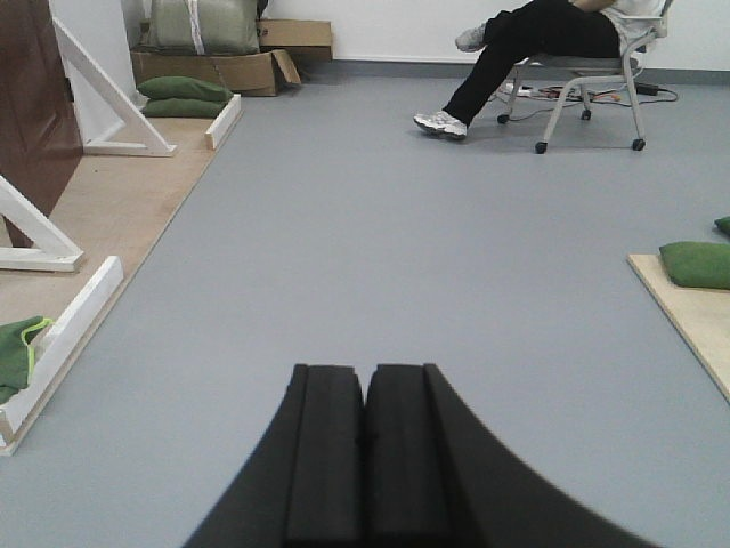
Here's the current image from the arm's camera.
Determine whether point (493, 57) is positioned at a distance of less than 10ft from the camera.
yes

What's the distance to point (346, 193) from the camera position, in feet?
7.6ft

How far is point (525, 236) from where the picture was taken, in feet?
6.7ft

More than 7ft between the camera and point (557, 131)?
yes

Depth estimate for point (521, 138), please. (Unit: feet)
9.7ft

